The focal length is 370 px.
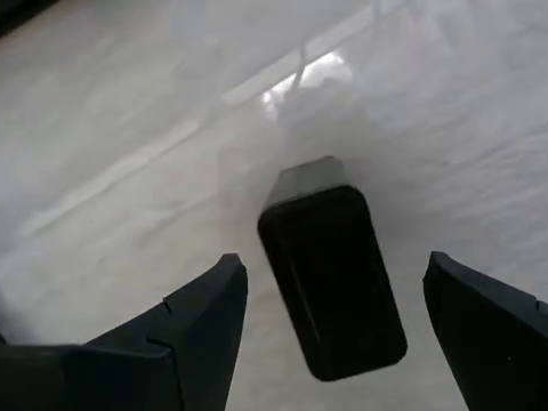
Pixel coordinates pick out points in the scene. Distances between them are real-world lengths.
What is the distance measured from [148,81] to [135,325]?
13.9cm

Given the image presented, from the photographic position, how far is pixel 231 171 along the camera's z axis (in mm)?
182

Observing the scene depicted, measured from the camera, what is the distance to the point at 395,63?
164 millimetres

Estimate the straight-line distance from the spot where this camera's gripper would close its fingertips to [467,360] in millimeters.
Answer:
42

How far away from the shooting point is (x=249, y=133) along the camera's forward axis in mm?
177

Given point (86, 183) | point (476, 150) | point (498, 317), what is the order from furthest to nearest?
point (86, 183) > point (476, 150) > point (498, 317)

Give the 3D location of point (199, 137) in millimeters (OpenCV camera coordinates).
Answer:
(-35, -32, 180)

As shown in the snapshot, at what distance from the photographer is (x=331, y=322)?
0.105 metres

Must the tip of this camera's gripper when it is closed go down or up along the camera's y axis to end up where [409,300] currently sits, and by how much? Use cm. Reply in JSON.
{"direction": "down", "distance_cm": 3.0}

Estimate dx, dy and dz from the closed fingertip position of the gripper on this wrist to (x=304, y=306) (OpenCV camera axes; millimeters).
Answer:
(-9, 9, -4)

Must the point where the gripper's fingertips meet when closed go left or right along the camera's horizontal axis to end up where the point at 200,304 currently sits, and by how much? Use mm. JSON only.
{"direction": "left", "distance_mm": 32}

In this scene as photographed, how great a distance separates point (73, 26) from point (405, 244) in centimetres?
18.7

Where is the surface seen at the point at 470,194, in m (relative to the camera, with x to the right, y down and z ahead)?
(0.096, -0.005, 0.173)

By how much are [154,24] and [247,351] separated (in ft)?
0.557

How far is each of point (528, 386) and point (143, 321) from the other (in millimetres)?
69

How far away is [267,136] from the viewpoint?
0.580 feet

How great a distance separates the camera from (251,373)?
0.207 metres

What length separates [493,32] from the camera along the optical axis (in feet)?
0.514

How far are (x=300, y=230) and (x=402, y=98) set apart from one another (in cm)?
10.2

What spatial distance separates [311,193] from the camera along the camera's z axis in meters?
0.100

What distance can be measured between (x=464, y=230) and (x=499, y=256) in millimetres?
24

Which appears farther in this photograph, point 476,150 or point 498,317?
point 476,150

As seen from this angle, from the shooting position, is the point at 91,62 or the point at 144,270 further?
the point at 144,270

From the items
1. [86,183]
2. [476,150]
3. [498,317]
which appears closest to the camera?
[498,317]

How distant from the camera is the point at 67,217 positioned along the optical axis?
0.643 feet

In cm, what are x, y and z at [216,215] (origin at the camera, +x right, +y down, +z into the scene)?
(-2.9, 0.5, 18.8)
